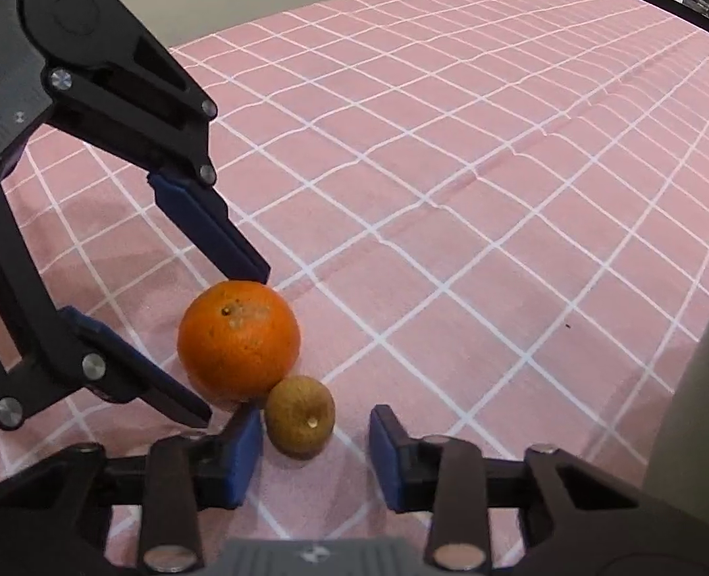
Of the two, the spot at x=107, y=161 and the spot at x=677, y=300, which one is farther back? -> the spot at x=107, y=161
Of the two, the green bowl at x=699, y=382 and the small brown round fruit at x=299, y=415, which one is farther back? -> the small brown round fruit
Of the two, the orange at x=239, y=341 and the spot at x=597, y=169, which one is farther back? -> the spot at x=597, y=169
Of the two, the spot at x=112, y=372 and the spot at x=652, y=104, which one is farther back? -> the spot at x=652, y=104
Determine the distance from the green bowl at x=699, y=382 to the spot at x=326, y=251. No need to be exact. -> 16 cm
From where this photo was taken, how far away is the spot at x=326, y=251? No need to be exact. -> 22 cm
